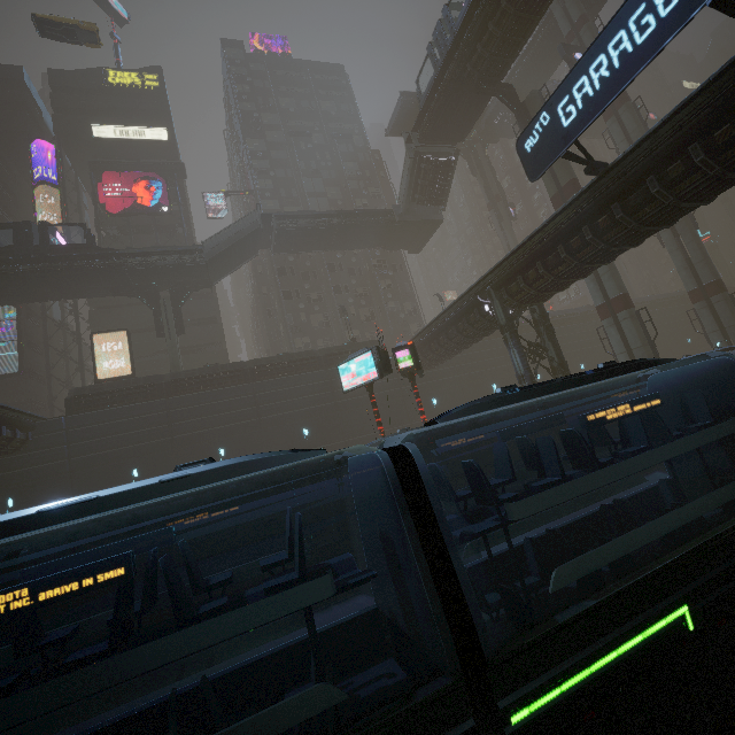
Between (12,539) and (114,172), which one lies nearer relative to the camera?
(12,539)

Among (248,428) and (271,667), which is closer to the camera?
(271,667)

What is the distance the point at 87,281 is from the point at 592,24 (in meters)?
49.0

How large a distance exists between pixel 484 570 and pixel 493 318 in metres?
17.1

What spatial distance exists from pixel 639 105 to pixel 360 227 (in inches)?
1936

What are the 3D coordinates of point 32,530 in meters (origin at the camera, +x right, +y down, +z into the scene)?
(-3.83, 1.86, 4.21)

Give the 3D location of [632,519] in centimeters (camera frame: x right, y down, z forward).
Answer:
(558, 321, 775)

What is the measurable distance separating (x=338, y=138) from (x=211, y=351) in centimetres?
3460

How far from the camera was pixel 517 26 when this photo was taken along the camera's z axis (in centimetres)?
2362

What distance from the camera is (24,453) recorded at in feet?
76.1

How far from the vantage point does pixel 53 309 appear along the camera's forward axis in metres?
44.7

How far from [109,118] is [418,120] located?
36.8 meters

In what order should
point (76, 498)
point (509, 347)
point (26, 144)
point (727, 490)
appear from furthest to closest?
point (26, 144), point (509, 347), point (727, 490), point (76, 498)

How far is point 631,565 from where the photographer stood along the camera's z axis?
230 inches

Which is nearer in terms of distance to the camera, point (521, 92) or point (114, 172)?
point (114, 172)

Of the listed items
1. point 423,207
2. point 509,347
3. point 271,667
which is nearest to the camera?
point 271,667

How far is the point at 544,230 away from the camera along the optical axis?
16.5 m

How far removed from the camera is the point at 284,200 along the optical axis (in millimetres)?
46844

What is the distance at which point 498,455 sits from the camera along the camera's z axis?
7.36 meters

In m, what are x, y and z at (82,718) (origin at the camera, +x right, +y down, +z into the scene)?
(-3.81, 4.68, 4.91)

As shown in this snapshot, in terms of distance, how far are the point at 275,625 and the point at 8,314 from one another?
4321 cm

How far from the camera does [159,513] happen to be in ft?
79.4

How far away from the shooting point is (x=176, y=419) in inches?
1027
